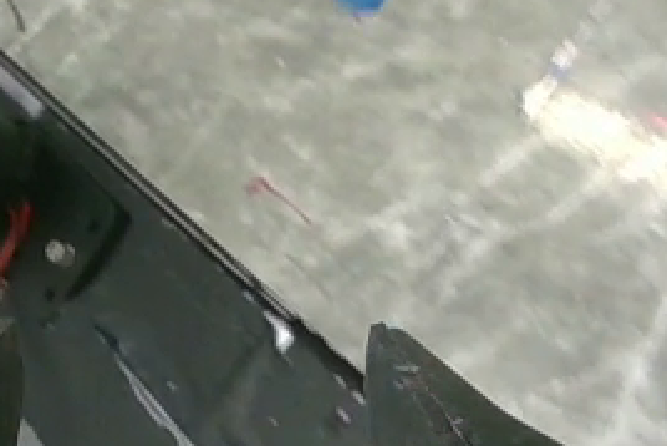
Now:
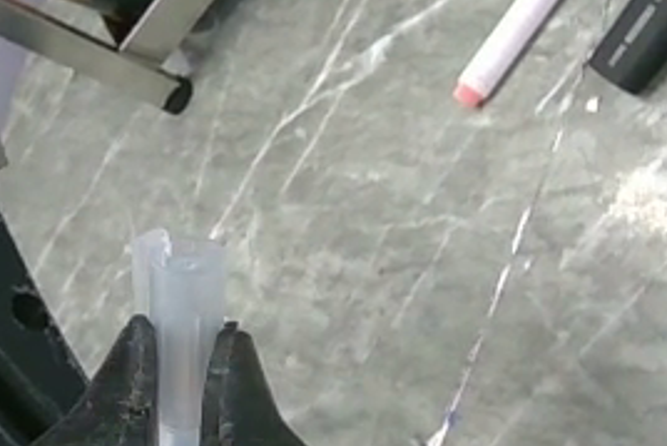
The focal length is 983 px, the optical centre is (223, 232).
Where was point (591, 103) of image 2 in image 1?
out of view
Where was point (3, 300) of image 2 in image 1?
moved
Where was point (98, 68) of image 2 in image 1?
out of view
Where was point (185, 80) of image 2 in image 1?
out of view
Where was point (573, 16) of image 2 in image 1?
out of view
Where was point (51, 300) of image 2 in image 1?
out of view
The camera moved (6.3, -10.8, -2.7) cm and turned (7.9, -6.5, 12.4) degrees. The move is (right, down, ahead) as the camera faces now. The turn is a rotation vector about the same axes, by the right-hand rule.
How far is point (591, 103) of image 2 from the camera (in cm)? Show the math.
In image 1: out of view, so can't triangulate
Depth ≈ 35.3 cm
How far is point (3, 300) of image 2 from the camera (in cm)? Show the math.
In image 1: it moved, so can't triangulate
Depth ≈ 20.5 cm
